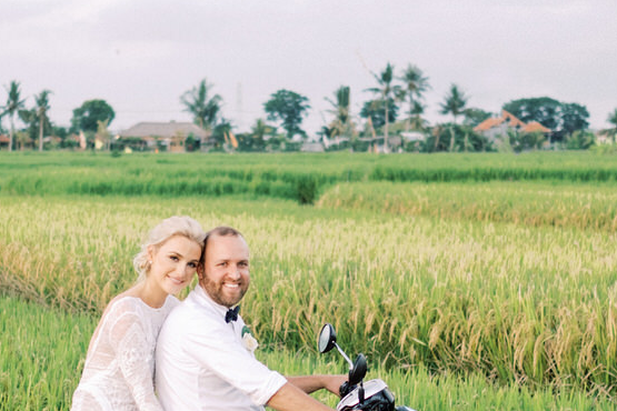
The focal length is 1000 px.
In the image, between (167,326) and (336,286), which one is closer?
(167,326)

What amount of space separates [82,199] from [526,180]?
516 inches

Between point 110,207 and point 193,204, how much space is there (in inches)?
76.4

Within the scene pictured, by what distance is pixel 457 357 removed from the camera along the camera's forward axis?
7168 millimetres

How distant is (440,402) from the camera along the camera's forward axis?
195 inches

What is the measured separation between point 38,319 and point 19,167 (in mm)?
33517

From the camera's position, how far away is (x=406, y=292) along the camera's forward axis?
7.77m

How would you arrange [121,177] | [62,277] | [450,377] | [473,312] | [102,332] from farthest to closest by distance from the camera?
[121,177]
[62,277]
[473,312]
[450,377]
[102,332]

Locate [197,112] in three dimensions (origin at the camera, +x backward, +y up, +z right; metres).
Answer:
(-79.99, 7.37, -8.91)

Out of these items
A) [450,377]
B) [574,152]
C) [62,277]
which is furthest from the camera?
[574,152]

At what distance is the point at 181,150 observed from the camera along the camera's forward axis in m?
75.4

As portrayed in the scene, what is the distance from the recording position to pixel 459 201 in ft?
64.5

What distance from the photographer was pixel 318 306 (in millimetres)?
7766

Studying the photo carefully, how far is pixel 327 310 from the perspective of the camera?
7.73 m

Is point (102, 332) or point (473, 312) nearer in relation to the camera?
point (102, 332)

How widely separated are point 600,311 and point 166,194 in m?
19.6

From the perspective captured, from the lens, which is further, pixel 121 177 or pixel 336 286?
pixel 121 177

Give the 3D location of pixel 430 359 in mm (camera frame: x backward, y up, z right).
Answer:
(-7237, -1115, 881)

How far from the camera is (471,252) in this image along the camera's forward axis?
9901 millimetres

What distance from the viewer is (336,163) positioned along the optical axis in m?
36.6

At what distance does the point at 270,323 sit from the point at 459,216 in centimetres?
1217

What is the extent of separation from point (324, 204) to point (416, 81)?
2284 inches

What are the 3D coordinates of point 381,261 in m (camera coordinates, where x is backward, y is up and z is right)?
(-8.97, -0.51, 0.65)
